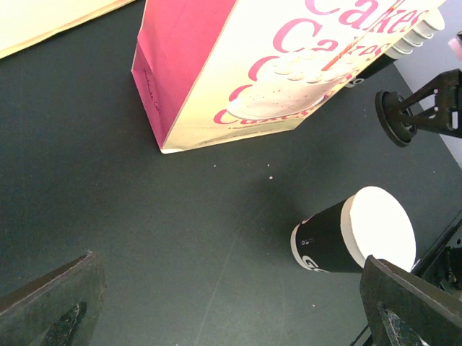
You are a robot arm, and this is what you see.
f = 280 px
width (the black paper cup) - 75 mm
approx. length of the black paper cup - 126 mm
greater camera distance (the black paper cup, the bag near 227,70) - The black paper cup
